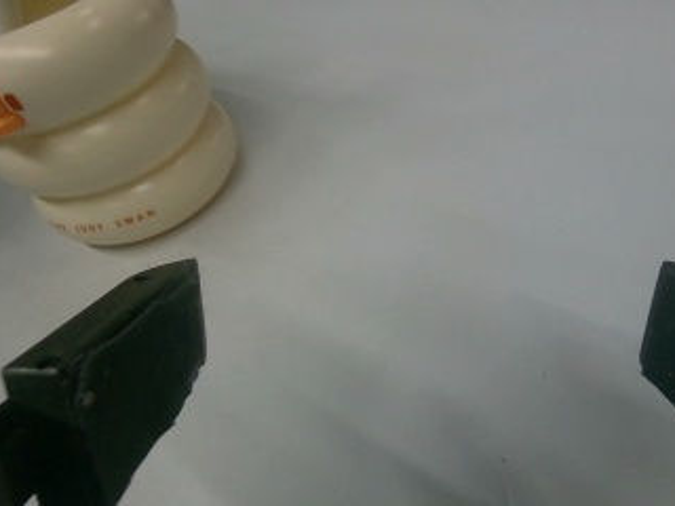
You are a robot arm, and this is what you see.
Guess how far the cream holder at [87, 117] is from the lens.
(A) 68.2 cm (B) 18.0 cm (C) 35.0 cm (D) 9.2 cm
B
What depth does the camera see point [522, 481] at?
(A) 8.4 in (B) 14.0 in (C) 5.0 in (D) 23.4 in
C
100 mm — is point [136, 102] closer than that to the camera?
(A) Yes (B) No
B
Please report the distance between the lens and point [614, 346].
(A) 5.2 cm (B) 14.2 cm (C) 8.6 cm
B
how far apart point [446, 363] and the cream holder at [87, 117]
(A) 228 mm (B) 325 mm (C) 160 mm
C
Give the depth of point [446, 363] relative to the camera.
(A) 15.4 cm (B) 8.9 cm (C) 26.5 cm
A
